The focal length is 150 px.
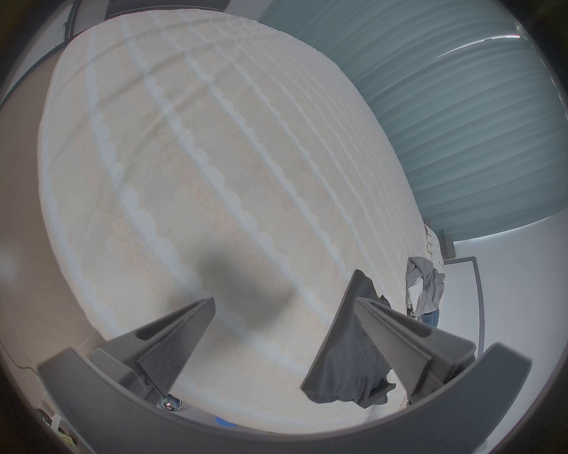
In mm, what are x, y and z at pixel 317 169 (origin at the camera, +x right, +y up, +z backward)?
(57, 95, -243)

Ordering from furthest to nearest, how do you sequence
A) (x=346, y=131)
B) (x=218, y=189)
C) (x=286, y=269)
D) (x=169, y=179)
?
1. (x=346, y=131)
2. (x=286, y=269)
3. (x=218, y=189)
4. (x=169, y=179)

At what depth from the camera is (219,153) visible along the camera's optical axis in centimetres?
15.0

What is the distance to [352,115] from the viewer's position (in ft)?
1.50

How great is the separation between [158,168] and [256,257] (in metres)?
0.13

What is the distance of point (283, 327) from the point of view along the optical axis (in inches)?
5.96

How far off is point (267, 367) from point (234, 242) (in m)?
0.14

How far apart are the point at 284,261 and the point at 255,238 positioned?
0.143 ft

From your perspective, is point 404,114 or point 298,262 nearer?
point 298,262

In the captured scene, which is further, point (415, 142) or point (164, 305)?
point (415, 142)

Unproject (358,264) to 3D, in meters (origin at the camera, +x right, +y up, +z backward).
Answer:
(0.139, -0.070, -0.260)

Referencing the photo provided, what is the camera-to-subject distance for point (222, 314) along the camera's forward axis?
0.394ft

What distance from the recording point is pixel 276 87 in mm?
235

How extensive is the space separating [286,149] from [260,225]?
0.12 m

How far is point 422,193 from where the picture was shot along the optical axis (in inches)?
45.15

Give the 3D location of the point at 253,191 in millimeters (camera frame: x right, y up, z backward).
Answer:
(-33, 39, -166)

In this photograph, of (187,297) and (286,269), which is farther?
(286,269)

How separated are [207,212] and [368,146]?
563mm

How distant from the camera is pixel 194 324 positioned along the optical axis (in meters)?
0.07

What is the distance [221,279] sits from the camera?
128 mm

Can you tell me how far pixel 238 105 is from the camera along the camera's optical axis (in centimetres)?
17.6

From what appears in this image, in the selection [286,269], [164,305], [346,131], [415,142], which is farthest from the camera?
[415,142]

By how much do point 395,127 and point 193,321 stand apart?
166.9 centimetres
